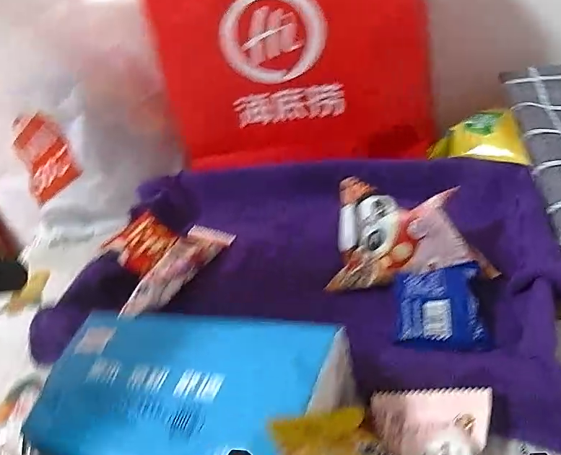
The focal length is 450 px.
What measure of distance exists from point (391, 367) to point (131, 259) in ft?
0.79

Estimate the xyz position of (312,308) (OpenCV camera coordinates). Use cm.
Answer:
(2.0, 5.1, 27.7)

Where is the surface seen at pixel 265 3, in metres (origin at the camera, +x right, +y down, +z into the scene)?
(-0.022, -0.181, 0.328)

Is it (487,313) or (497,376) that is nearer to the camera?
(497,376)

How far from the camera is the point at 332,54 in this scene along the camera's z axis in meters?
0.34

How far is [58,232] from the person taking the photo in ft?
1.65

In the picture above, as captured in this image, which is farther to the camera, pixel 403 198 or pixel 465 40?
pixel 465 40

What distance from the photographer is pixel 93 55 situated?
1.304ft

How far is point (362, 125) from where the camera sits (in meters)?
0.36

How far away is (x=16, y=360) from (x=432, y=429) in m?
0.35

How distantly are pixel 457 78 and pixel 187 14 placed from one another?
0.26m

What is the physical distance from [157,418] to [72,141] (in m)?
0.34

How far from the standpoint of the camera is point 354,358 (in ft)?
0.64

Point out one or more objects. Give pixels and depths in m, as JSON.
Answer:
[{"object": "pink packet", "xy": [437, 423], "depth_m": 0.168}]

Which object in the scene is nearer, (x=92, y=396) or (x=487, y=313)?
(x=92, y=396)

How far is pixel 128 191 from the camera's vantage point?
45.1cm

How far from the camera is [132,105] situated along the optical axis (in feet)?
1.41

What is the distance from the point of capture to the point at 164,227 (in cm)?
37.2
